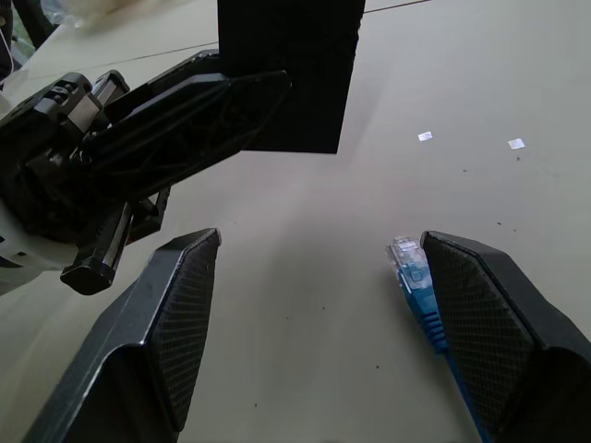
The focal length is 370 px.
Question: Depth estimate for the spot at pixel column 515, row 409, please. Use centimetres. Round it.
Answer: Around 6 cm

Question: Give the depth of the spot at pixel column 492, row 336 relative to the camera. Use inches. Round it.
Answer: Around 3 in

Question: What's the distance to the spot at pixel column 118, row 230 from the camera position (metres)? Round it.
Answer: Around 0.12 m

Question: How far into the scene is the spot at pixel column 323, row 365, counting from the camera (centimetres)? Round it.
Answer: Around 13 cm

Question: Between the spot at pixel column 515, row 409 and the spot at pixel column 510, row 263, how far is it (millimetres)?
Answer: Around 27 mm

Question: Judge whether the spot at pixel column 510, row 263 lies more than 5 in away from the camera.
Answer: No

